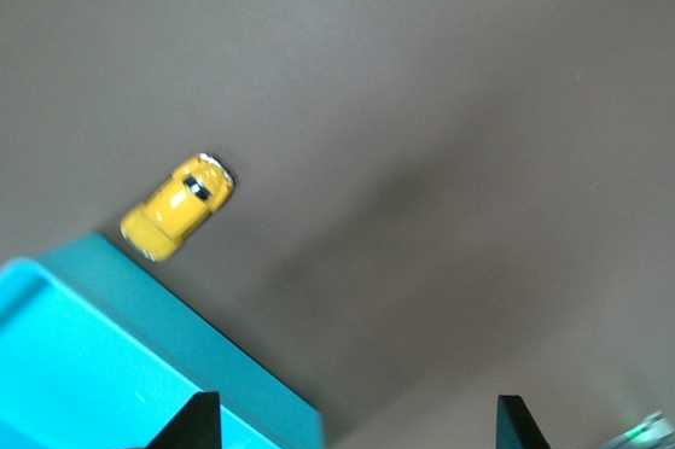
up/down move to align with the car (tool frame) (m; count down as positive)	-0.058
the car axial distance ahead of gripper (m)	0.241
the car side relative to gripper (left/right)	left
